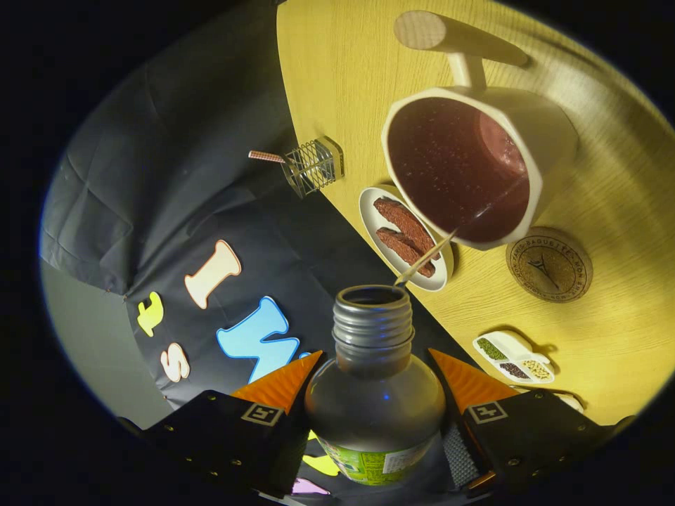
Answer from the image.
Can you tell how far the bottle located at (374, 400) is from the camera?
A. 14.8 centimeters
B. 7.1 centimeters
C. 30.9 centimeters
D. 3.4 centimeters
B.
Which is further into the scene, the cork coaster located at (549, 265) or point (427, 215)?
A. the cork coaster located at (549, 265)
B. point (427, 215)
A.
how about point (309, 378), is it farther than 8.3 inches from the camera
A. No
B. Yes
A.
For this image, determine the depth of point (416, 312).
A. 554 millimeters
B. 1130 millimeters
A.
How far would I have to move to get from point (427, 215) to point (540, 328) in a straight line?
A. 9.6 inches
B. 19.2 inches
A.
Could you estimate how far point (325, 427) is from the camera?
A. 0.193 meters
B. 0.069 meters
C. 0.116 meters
B.
